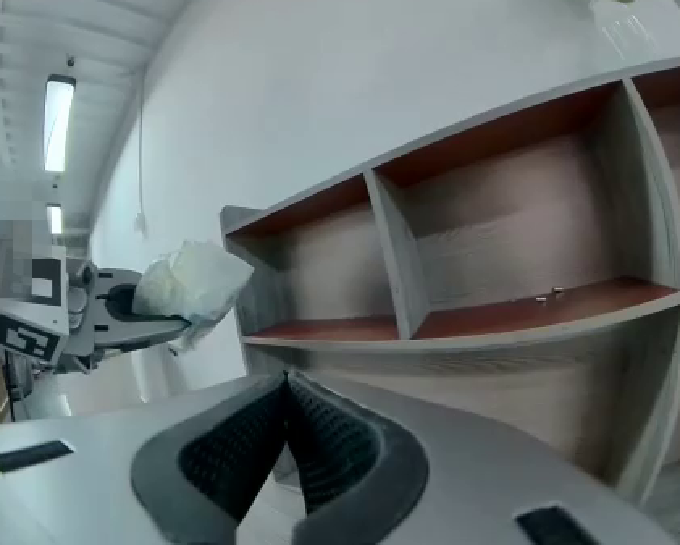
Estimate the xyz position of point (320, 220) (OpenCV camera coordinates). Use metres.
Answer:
(-0.037, -0.102, 0.471)

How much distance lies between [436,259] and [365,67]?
380 mm

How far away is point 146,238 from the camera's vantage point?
1.06 metres

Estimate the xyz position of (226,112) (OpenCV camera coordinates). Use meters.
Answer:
(-0.334, -0.499, 0.609)

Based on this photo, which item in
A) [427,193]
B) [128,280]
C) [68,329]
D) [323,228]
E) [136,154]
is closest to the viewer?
[68,329]

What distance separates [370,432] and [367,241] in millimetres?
374

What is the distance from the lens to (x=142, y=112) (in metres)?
1.06

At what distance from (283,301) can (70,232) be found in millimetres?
4808

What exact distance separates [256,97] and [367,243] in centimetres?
50.9

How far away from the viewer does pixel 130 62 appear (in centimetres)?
96.4

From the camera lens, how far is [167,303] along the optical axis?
216 millimetres

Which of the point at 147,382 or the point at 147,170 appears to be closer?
the point at 147,170

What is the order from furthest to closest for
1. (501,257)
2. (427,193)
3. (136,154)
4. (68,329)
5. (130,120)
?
(130,120) > (136,154) > (427,193) > (501,257) > (68,329)

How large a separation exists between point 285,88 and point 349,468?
0.67 m

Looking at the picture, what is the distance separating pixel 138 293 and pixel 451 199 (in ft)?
1.43

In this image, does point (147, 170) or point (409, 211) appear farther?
point (147, 170)

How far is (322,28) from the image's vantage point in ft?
1.35

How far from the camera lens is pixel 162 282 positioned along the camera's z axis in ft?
0.69

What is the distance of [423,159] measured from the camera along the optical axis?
0.28 metres

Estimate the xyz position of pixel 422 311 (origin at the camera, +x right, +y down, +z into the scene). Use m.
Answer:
(0.118, 0.055, 0.349)

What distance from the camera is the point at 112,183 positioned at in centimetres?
157.9

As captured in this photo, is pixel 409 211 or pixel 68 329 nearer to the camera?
pixel 68 329

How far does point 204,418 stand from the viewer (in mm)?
65
